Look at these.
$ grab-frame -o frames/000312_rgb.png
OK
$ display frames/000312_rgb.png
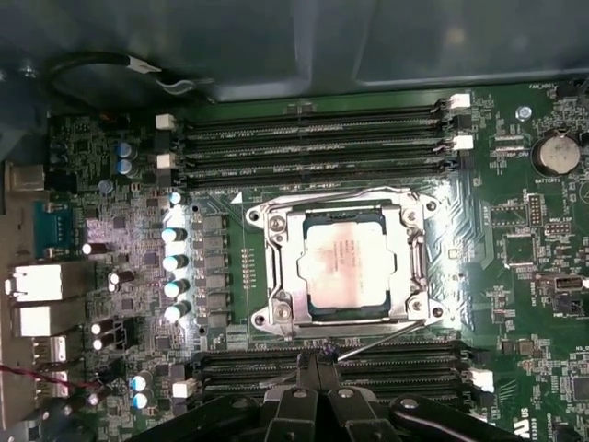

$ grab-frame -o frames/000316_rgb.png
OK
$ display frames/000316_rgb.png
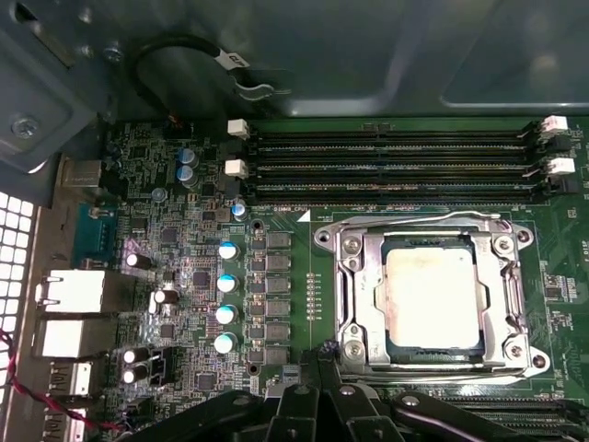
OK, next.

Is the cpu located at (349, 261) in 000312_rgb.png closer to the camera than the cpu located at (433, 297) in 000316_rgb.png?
no

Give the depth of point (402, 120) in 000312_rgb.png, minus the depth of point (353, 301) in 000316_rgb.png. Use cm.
3.0 cm

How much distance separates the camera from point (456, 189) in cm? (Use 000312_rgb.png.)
approximately 19.5 cm

